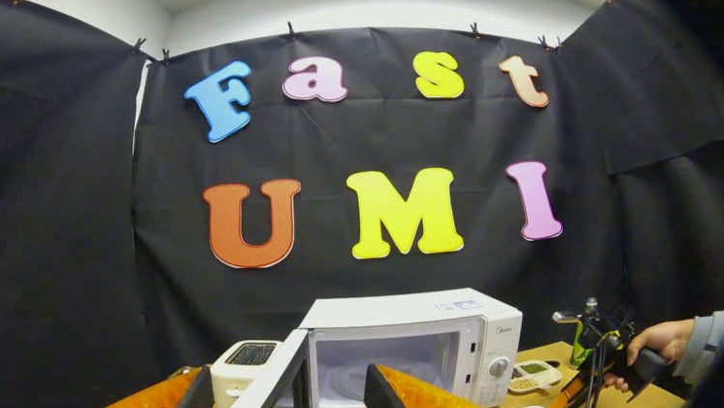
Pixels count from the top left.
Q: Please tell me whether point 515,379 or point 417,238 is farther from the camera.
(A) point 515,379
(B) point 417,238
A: B
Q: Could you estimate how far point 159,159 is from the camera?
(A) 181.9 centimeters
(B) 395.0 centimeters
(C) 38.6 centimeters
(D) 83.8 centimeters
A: D
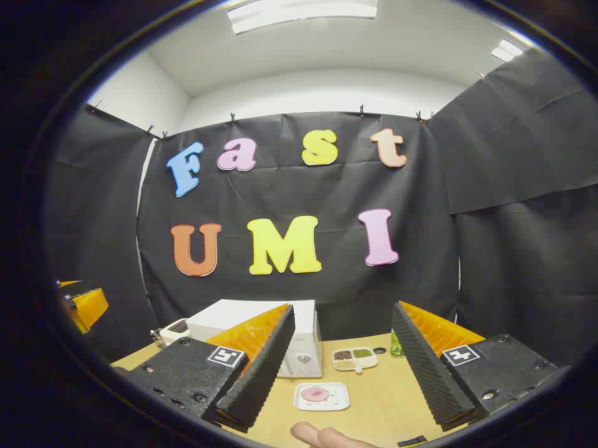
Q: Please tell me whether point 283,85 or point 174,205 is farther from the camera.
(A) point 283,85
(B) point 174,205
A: A
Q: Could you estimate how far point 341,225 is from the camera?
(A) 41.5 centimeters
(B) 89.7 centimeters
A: B
